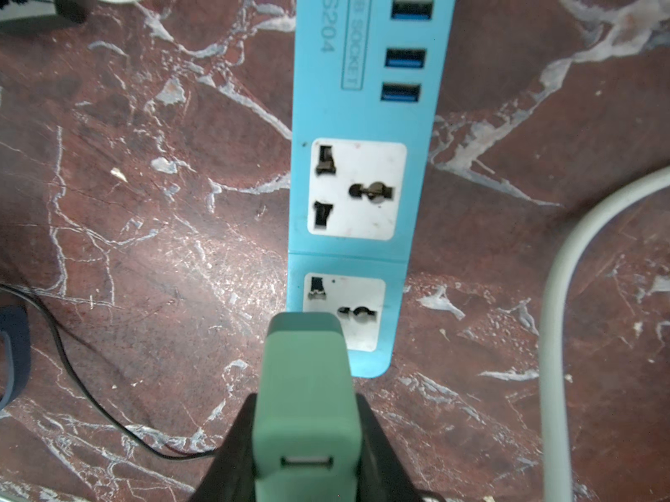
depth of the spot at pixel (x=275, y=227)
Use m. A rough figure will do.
0.14 metres.
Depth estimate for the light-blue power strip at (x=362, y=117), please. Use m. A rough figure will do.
0.10 metres.
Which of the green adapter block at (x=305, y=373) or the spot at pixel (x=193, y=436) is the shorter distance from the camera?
The green adapter block at (x=305, y=373).
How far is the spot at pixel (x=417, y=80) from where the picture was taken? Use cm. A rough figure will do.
10 centimetres.
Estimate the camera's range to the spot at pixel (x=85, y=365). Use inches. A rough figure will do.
7 inches.
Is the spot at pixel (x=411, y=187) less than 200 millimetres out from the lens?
Yes.
